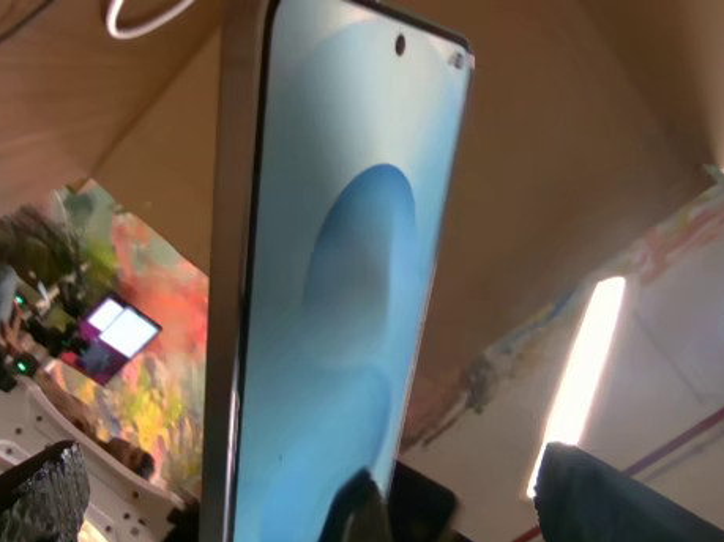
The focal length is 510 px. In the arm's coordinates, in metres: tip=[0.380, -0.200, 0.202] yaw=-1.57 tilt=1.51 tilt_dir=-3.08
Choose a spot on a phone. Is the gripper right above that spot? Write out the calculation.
Phone: pixel (365, 68)
Going straight down, the gripper lands at: (282, 444)
Offset right in the picture ≈ 0.055 m
Offset up in the picture ≈ -0.011 m (measured in the arm's xy plane; from this camera angle, the point appears above the landing spot)
Picture right, in the arm's axes = (cos(yaw), sin(yaw)) = (cos(-1.57), sin(-1.57)) = (0.001, -1.000)
Picture up, in the arm's axes = (-sin(yaw), cos(yaw)) = (1.000, 0.001)
Move = offset right × picture right + offset up × picture up = 0.055 × (0.001, -1.000) + (-0.011) × (1.000, 0.001) = (-0.011, -0.055) m
Goal = tip + move = (0.380, -0.200) + (-0.011, -0.055) = (0.369, -0.255) m
Length of the move = √((-0.011)² + (-0.055)²) = 0.056 m
Lined up (within 0.02 m)? 0.056 ≥ 0.02, so no
